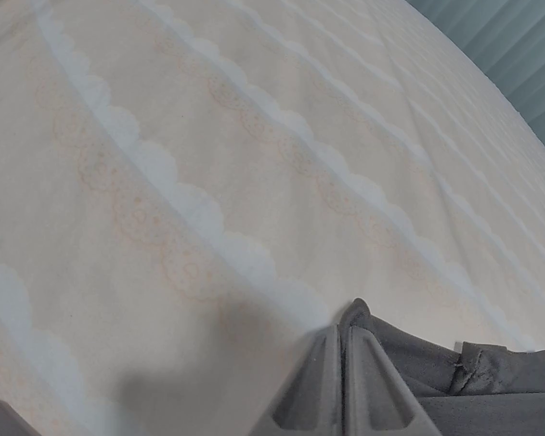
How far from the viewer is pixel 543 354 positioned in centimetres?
11.1

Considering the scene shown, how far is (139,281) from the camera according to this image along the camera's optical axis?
0.283ft

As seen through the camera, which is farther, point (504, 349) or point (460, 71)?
point (460, 71)

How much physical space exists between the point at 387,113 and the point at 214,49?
144 mm

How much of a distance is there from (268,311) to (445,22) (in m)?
1.538

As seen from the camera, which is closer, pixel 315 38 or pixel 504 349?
pixel 504 349

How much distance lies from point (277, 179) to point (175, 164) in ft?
0.155

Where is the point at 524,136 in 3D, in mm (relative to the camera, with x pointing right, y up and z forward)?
(728, 245, 467)

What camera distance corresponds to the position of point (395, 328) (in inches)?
3.87

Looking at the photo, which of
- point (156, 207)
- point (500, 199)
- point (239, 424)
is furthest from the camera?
point (500, 199)

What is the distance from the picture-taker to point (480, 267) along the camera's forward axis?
0.143 m

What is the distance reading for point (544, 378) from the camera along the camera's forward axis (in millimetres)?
98

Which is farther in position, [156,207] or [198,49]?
[198,49]

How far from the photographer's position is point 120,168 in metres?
0.101

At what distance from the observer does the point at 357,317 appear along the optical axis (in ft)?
0.327

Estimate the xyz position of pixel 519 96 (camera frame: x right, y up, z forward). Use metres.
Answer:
(1.261, 0.655, 0.797)

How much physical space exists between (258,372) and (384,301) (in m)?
0.067

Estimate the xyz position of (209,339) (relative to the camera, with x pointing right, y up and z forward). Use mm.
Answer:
(-23, -42, 85)

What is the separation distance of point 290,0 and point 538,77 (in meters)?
1.436

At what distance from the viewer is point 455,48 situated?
0.624 metres

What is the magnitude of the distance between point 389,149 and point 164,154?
0.144 metres

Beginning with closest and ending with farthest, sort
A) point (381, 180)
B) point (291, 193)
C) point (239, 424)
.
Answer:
point (239, 424) < point (291, 193) < point (381, 180)

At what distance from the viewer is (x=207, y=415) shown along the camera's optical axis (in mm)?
73
